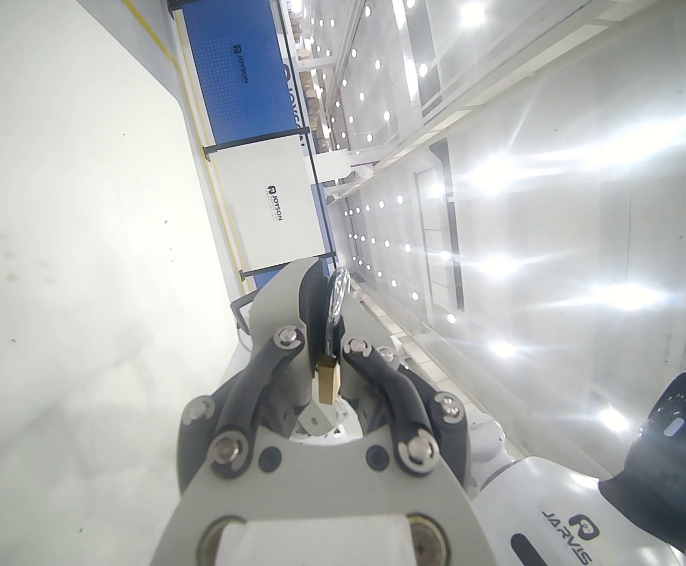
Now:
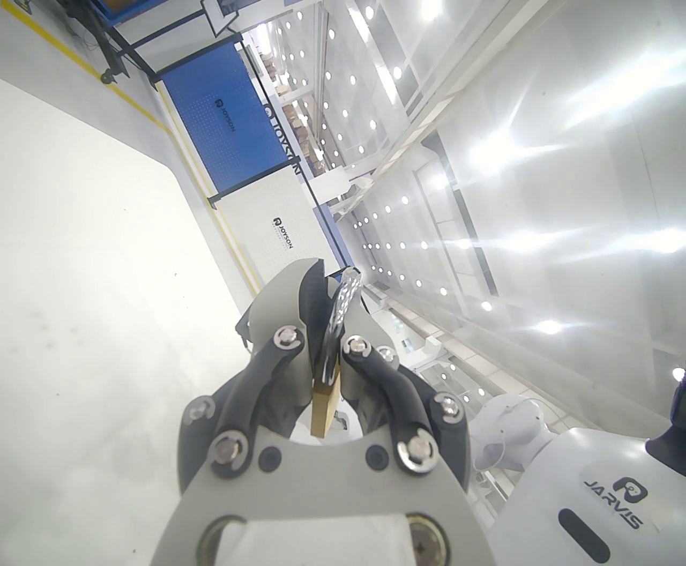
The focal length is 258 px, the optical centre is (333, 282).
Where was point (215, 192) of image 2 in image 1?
[213, 142]
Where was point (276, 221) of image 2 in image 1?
[271, 189]
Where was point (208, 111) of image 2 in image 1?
[222, 54]
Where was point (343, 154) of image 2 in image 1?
[350, 138]
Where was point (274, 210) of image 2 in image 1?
[270, 178]
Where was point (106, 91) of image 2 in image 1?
[120, 6]
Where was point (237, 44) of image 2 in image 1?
out of view
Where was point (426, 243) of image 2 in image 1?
[410, 246]
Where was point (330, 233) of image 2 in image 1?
[323, 215]
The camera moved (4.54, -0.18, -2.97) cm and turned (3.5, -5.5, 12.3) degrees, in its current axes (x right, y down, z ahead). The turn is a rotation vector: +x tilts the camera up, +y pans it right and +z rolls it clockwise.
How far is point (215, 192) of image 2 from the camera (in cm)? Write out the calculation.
In image 1: (213, 142)
Lens distortion: small
Corrected for the turn = (213, 142) rotated by (-3.5, 5.5, -12.3) degrees = (221, 191)
Shift in x = 221 - 215 = 6 px, too small to triangulate
Depth ≈ 281.2 cm
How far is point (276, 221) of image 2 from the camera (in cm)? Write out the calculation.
In image 1: (271, 189)
Lens distortion: small
Corrected for the turn = (271, 189) rotated by (-3.5, 5.5, -12.3) degrees = (281, 220)
Shift in x = 281 - 276 = 5 px, too small to triangulate
Depth ≈ 288.9 cm
